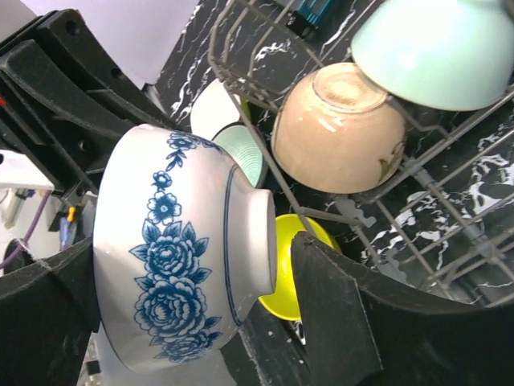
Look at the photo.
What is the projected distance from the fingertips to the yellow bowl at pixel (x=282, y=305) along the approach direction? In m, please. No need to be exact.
~0.08 m
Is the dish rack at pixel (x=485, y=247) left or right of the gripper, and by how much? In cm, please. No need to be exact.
21 cm to the right
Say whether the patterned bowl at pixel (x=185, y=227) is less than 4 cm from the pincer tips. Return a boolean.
true
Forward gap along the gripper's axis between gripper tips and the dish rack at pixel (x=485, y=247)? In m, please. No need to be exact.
~0.05 m
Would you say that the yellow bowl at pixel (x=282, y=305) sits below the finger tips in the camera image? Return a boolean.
true
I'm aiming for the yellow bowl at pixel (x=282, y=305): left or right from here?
right
